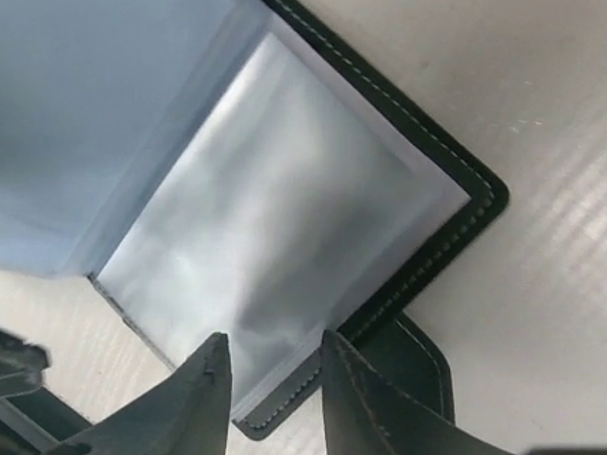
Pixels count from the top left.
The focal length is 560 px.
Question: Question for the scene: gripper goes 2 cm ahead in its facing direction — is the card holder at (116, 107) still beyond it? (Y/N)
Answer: Y.

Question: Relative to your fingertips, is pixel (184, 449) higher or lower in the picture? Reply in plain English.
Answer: Pixel (184, 449) is lower in the picture.

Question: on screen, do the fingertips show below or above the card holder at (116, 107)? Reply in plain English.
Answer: In the camera image, the fingertips are below the card holder at (116, 107).

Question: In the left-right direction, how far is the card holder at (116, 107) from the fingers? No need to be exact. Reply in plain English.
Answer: Around 4 cm to the left.

